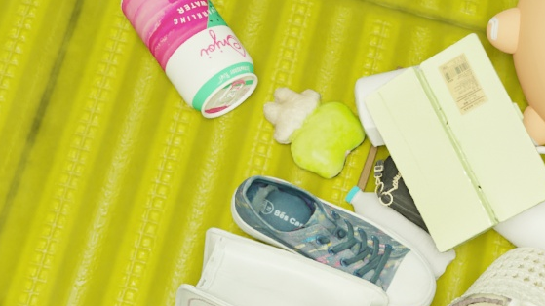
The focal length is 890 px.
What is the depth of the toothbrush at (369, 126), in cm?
103.6
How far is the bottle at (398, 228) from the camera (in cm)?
99.2
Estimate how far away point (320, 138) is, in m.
0.993
